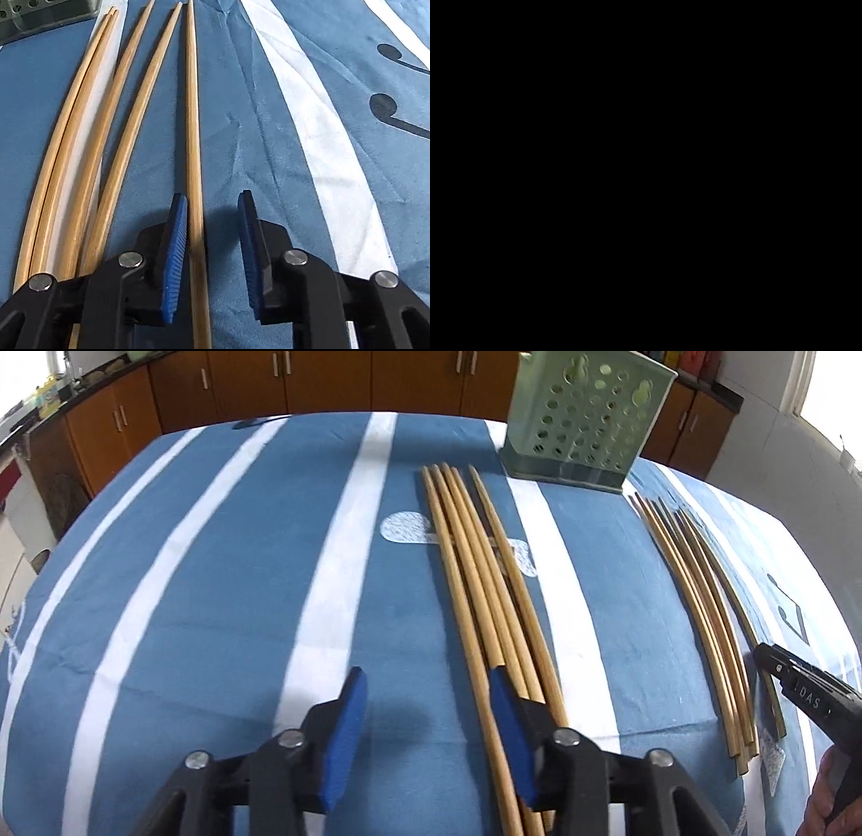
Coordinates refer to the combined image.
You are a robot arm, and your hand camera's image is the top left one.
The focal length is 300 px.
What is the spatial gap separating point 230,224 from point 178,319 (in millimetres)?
48

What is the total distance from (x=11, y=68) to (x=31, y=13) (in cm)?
5.9

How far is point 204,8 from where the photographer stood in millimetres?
230

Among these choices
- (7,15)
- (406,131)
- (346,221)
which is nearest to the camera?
(346,221)

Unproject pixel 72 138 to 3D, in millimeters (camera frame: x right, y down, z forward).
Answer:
(-81, -18, 157)

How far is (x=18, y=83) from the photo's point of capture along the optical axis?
18.9 centimetres

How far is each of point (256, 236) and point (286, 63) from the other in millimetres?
135

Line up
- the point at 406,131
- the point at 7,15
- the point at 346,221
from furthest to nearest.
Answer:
the point at 7,15 → the point at 406,131 → the point at 346,221

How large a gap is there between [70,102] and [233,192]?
0.115m

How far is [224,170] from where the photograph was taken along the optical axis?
0.485ft

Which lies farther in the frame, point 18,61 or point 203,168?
point 18,61

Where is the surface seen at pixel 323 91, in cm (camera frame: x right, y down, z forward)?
(6.8, -5.0, 17.3)

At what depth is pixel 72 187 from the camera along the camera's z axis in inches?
5.68

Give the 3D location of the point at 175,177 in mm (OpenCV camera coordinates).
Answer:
(-19, 2, 147)

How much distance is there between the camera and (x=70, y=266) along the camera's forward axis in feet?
0.393

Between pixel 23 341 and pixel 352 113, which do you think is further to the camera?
pixel 352 113

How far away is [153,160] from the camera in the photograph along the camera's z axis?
152mm

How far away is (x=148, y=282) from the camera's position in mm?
79

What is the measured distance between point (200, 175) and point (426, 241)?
120 millimetres

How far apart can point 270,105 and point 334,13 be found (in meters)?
0.139

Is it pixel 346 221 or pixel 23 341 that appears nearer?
pixel 23 341

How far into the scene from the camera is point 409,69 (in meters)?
0.185

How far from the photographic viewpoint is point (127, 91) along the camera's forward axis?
0.178 metres
